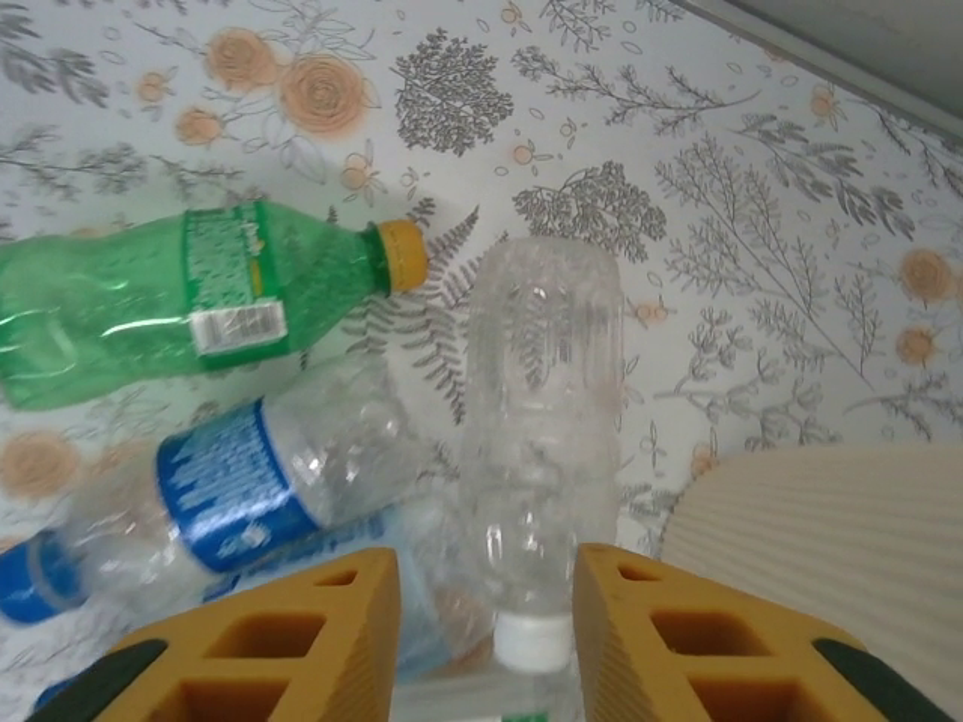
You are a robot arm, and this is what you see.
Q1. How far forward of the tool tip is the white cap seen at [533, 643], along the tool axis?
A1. 8.3 centimetres

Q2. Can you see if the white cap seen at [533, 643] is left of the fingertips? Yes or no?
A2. no

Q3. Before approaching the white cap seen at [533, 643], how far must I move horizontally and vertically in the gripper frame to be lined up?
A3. 1.8 centimetres to the right, 12.2 centimetres down

